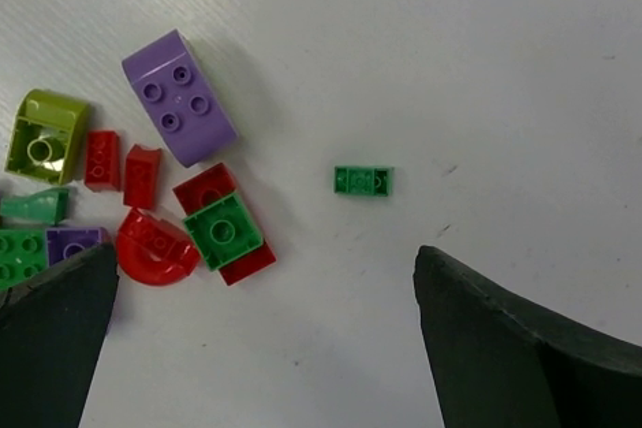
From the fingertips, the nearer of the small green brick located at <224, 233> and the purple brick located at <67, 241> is the small green brick.
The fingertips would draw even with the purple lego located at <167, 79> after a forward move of 120 millimeters.
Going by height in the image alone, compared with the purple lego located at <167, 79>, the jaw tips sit lower.
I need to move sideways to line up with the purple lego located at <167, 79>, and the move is 50 millimeters to the left.
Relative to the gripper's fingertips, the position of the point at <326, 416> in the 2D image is lower.
